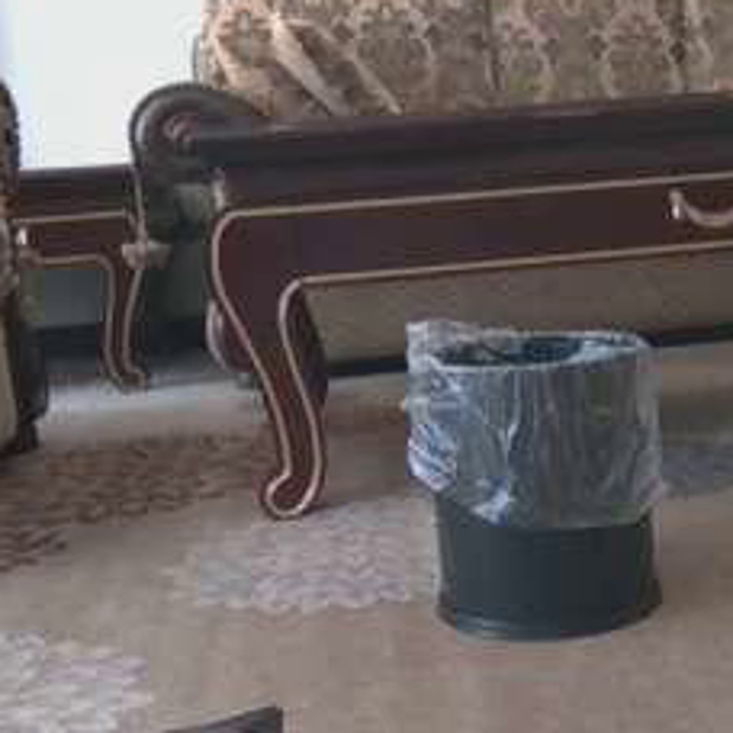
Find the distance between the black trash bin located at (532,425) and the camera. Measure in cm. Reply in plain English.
The black trash bin located at (532,425) appears at a camera distance of 113.4cm.

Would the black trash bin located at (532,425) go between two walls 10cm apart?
no

